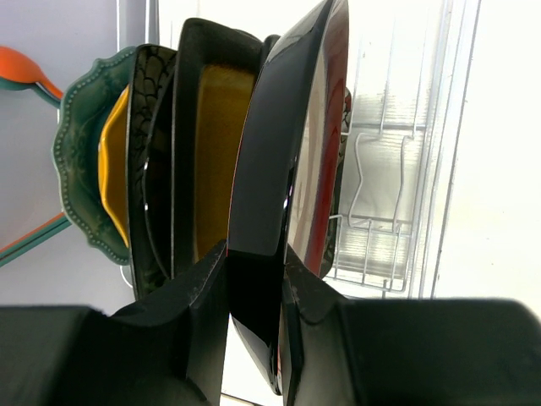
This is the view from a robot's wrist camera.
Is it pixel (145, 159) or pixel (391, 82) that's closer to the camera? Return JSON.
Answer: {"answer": "pixel (145, 159)"}
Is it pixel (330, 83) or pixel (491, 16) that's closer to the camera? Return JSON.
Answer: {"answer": "pixel (330, 83)"}
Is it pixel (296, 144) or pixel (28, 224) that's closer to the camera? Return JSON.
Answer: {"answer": "pixel (296, 144)"}
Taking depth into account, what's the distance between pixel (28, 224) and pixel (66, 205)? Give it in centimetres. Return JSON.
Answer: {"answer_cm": 10.7}
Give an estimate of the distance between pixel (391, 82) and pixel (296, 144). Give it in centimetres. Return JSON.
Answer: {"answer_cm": 28.6}
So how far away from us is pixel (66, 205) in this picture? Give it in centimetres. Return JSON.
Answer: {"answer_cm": 25.2}
